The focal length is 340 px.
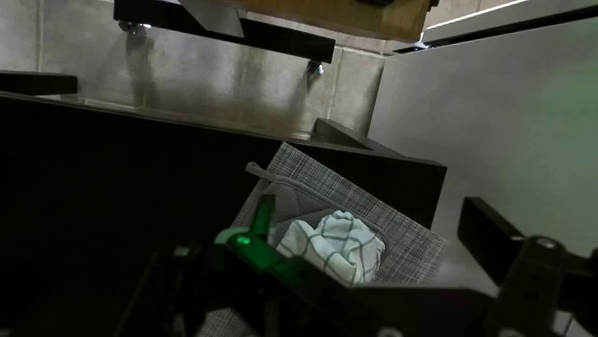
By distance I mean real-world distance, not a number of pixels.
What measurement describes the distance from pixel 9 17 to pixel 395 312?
1358 mm

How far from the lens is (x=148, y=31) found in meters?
1.060

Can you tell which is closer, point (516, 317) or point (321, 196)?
point (516, 317)

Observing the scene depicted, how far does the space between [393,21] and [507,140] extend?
1.010 ft

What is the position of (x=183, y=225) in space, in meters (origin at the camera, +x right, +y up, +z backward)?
(-0.159, -0.075, -0.462)

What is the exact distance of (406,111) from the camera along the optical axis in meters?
0.971

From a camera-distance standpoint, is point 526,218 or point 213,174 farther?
point 526,218

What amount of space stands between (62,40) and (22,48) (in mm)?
115

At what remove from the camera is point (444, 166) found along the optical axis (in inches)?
19.70

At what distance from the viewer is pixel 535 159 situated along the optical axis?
528 mm

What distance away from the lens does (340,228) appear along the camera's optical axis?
44.6 cm

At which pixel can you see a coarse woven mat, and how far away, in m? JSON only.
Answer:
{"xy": [322, 179], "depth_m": 0.470}

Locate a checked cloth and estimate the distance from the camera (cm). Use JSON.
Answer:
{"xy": [345, 248], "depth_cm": 41.9}

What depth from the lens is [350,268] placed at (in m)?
0.391

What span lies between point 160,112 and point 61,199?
74.5 cm

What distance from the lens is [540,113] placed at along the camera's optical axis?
0.530 meters

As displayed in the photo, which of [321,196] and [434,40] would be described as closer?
[321,196]

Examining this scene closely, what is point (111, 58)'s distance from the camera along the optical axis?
1067 millimetres

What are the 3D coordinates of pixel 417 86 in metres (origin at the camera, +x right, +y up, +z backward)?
(0.315, 0.226, -0.931)
